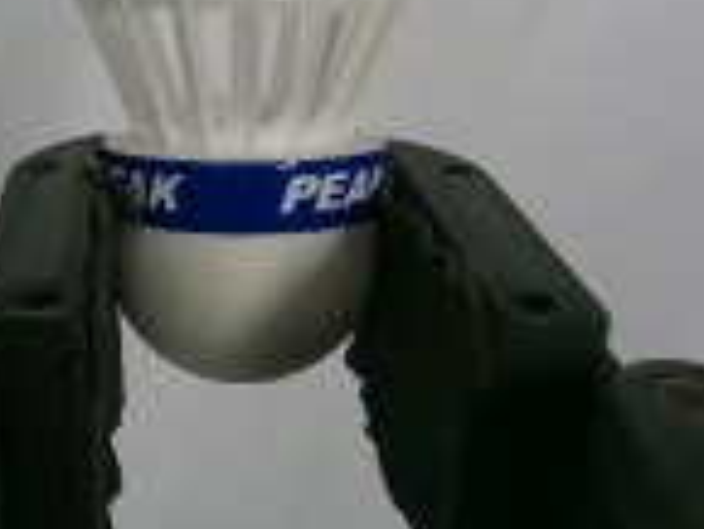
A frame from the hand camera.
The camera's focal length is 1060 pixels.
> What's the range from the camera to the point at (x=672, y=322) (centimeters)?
roughly 25.8 cm
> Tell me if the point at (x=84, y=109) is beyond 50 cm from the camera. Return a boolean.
false
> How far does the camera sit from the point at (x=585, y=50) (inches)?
roughly 9.6 in
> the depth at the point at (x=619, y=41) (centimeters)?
roughly 24.6 cm
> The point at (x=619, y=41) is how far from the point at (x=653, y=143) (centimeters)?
roughly 2.4 cm
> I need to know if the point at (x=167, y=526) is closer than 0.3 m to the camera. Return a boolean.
true
